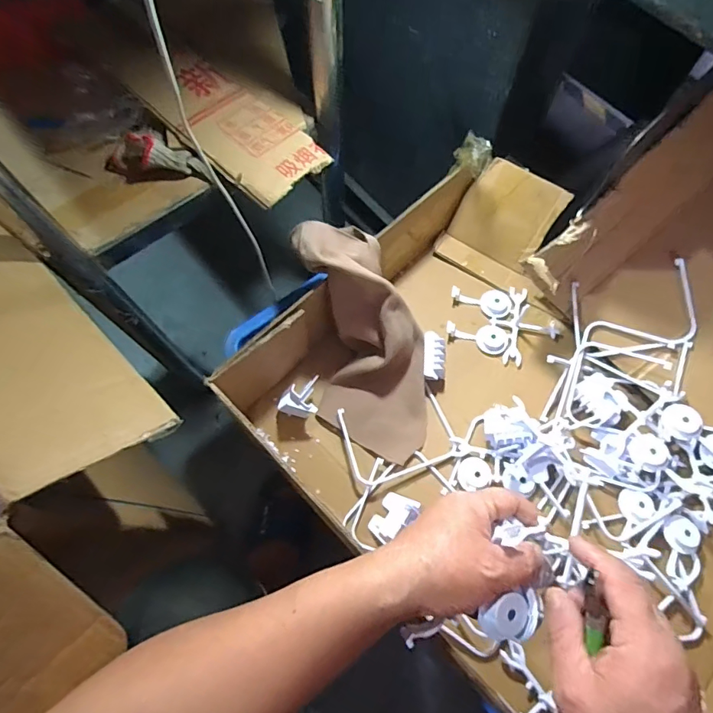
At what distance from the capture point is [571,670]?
28.3cm

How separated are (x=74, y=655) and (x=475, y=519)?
0.286 m

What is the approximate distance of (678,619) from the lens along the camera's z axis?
1.683 feet

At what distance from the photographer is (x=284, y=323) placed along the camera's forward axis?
1.654 feet

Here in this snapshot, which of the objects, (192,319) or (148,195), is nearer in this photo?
(148,195)

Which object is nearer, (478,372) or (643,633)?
(643,633)

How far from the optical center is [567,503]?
55.8 centimetres

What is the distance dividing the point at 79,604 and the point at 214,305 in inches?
30.35

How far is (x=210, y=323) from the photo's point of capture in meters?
1.040

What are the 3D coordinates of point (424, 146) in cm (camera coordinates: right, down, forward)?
(10.6, -32.4, 70.0)

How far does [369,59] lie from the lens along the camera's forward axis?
665 mm

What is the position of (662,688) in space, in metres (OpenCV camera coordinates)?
(0.169, 0.183, 0.258)

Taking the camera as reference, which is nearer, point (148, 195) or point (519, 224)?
point (148, 195)

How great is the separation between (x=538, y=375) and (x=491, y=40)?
0.402 metres

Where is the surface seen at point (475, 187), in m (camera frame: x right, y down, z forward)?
(0.168, -0.238, 0.640)

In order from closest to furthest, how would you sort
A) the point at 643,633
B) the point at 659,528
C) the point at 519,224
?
the point at 643,633
the point at 659,528
the point at 519,224

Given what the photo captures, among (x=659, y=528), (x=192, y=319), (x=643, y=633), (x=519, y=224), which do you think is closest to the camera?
(x=643, y=633)

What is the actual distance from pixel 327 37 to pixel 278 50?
0.721 ft

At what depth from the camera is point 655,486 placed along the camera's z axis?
0.536m

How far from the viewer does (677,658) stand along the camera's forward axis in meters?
0.264

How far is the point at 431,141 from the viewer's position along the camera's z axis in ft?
2.245

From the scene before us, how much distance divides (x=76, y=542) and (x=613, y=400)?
1.916 ft

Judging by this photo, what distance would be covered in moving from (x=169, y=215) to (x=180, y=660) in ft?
1.437
